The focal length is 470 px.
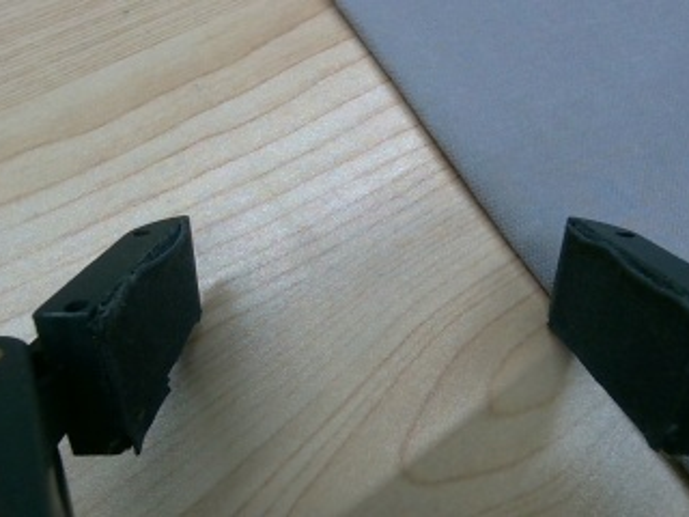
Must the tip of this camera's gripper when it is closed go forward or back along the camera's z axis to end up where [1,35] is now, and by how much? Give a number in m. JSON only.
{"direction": "forward", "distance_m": 0.030}

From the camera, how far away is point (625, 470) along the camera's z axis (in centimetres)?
9.2

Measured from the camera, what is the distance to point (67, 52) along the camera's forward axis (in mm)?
135

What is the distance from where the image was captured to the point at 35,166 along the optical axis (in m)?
0.119

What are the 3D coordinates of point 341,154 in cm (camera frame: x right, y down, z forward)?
(-0.1, -2.7, 12.2)

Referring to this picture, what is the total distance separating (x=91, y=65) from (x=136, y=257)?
9.2cm

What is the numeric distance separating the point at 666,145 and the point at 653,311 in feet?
0.267

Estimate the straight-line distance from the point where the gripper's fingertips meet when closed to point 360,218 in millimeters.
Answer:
8

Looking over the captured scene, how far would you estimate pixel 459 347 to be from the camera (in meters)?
0.101

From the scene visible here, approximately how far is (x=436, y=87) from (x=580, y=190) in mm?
48

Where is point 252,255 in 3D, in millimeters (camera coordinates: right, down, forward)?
(-21, -1, 110)

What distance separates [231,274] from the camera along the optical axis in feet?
0.353

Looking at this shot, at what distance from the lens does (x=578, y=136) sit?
0.125 meters

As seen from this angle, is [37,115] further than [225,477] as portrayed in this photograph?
Yes

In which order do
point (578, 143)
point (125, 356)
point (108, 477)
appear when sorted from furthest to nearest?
point (578, 143) → point (108, 477) → point (125, 356)

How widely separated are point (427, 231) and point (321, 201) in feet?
0.088

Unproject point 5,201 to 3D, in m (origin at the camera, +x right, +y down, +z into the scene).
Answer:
(-0.084, -0.014, 0.115)

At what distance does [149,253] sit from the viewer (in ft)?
0.242

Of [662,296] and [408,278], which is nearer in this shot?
[662,296]

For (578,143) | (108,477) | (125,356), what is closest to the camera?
(125,356)

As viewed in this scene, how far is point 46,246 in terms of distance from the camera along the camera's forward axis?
0.360 ft

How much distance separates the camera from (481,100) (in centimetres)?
13.0

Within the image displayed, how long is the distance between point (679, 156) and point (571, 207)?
3.6 cm

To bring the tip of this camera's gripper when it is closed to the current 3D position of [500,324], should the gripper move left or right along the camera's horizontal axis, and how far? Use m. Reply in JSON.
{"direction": "right", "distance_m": 0.030}

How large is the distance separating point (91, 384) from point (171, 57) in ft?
0.350

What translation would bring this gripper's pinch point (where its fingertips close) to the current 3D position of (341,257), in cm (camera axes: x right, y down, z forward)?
(-0.5, 0.4, 0.2)

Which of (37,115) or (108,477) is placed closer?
(108,477)
